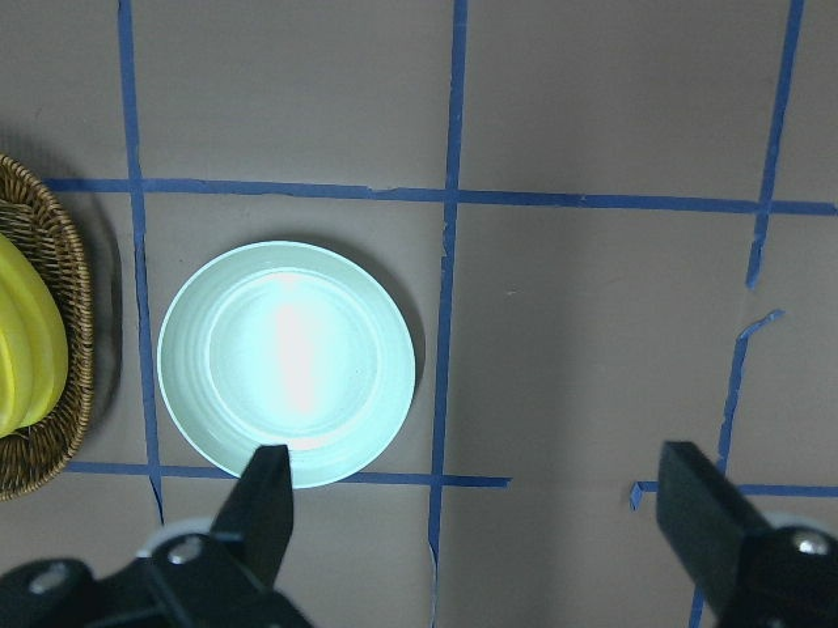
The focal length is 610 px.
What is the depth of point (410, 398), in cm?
48.0
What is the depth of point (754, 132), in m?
0.453
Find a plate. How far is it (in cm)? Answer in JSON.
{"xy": [286, 347], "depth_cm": 48.5}
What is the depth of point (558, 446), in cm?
51.3
